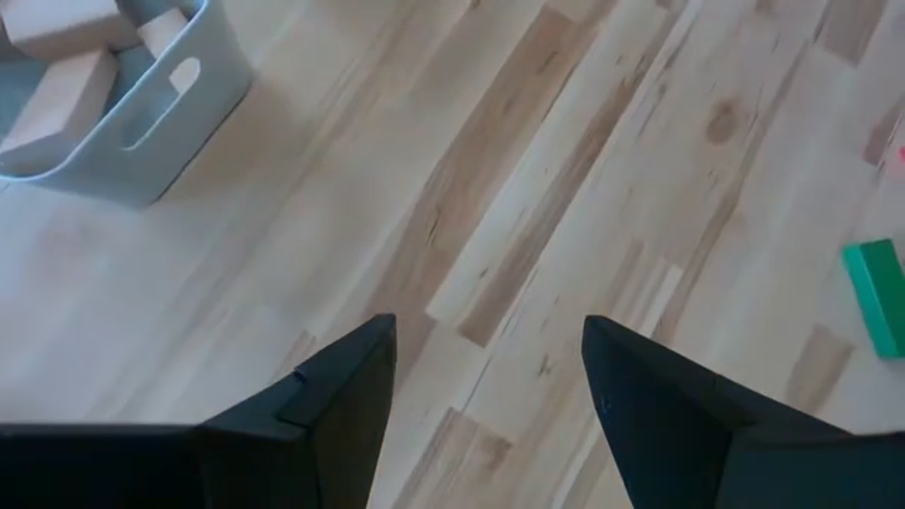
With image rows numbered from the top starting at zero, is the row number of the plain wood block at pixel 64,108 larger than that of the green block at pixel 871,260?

No.

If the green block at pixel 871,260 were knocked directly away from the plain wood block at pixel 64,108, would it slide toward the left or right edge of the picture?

Right.

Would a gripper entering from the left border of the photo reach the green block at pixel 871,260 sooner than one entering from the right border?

No.

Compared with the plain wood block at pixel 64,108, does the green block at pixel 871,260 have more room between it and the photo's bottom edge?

No.

